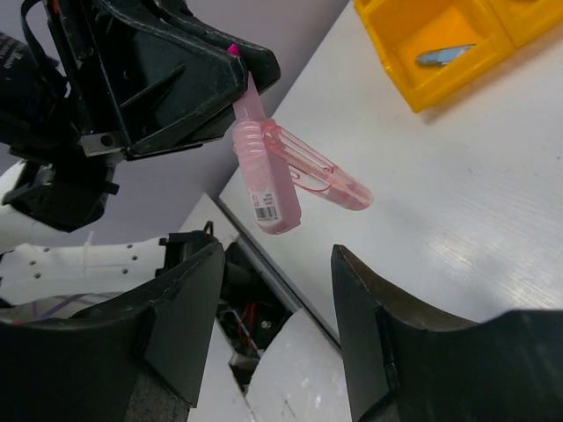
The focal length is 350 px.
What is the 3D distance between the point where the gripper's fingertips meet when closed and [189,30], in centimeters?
11.6

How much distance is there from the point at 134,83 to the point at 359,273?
5.93 inches

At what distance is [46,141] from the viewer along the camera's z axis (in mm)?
235

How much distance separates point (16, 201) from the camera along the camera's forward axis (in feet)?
0.923

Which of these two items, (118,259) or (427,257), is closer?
(427,257)

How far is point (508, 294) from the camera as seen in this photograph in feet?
0.997

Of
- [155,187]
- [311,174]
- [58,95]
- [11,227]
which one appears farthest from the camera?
[155,187]

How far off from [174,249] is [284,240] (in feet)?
0.549

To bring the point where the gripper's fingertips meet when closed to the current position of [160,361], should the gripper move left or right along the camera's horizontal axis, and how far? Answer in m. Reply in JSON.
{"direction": "left", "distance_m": 0.024}

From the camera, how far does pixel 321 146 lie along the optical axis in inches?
22.25

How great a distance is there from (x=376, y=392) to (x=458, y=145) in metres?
0.386

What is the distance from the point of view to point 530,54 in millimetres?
380

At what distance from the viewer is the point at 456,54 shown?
0.430 meters

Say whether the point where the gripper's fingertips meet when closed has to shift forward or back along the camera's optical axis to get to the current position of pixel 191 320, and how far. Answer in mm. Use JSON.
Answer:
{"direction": "back", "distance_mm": 47}

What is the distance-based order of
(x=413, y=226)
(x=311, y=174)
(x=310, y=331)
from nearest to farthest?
(x=311, y=174) < (x=413, y=226) < (x=310, y=331)

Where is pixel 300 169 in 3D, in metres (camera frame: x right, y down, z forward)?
(0.005, -0.018, 0.156)

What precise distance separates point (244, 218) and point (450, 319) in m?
0.573

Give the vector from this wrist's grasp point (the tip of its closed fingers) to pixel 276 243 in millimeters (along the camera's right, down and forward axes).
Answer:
(-14, 35, 396)

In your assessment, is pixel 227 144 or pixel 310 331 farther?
pixel 227 144

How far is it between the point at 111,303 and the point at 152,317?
1.8 centimetres

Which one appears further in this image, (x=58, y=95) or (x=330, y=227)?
(x=330, y=227)

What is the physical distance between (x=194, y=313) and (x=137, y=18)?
0.452ft

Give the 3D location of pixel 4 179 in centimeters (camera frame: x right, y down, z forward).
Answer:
(-25.3, -2.6, 30.3)

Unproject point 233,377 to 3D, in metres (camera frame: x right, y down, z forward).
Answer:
(-0.080, 0.241, 0.490)

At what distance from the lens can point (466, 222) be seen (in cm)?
35.5

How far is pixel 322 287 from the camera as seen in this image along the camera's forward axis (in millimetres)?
448

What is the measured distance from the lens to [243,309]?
0.516 metres
